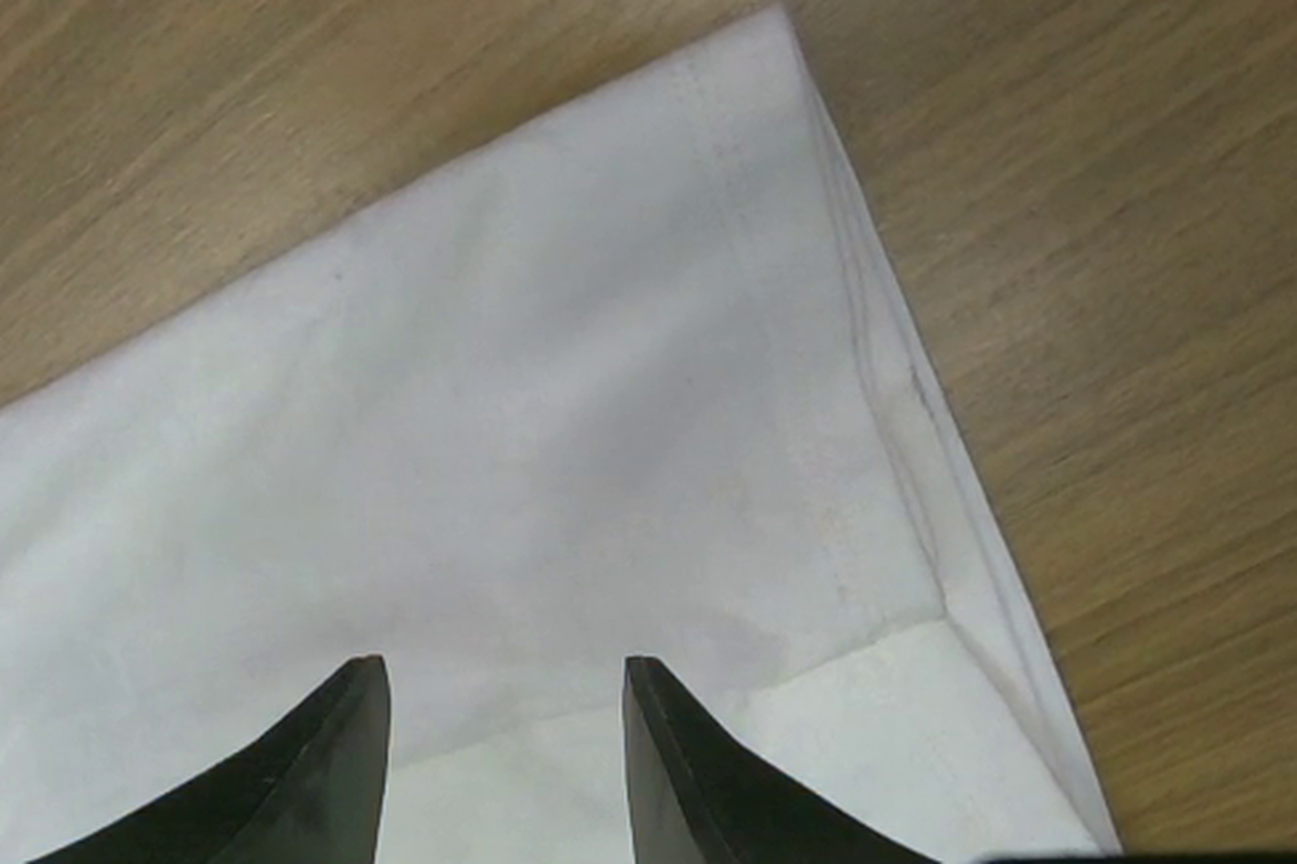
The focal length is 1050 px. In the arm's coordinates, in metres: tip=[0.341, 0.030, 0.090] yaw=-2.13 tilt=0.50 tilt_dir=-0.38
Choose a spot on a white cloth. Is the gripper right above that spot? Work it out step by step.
White cloth: pixel (594, 405)
Spot straight below the gripper: (548, 508)
Gap right in the picture ~ 0.010 m
Gap up in the picture ~ 0.022 m
Picture right, in the arm's axes = (cos(yaw), sin(yaw)) = (cos(-2.13), sin(-2.13)) = (-0.531, -0.848)
Picture up, in the arm's axes = (-sin(yaw), cos(yaw)) = (0.848, -0.531)
Move = gap right * picture right + gap up * picture up = 0.010 * (-0.531, -0.848) + 0.022 * (0.848, -0.531) = (0.013, -0.020) m
Goal = tip + move = (0.341, 0.030) + (0.013, -0.020) = (0.354, 0.010) m
Distance to move = sqrt(0.013**2 + (-0.020)**2) = 0.024 m
Lined up (within 0.02 m)? 0.024 >= 0.02, so no
